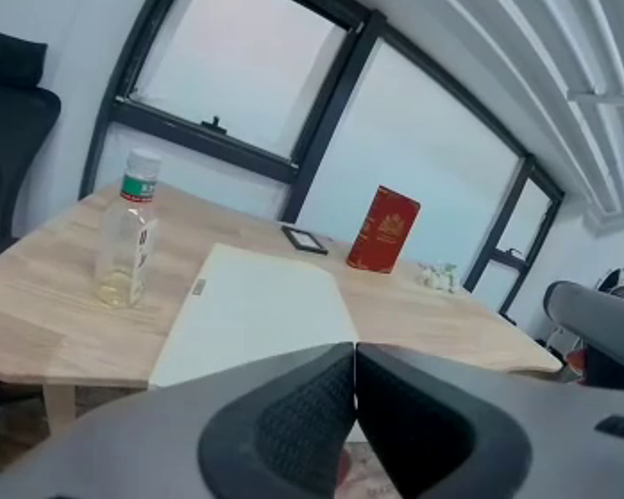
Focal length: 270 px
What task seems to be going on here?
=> A gripper seems to be positioned to handle something on the table, though the exact task isn't clear.
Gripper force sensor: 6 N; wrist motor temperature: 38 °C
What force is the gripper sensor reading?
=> The gripper force sensor reads 6 N.
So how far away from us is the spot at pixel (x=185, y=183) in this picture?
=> 1164 mm
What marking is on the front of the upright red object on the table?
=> It has a gold-coloured emblem on its front.
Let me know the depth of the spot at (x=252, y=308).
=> 365 mm
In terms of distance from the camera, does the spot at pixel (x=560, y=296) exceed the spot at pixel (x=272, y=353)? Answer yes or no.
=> no
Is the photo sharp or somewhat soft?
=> The photo is somewhat soft, with fine details blurred.
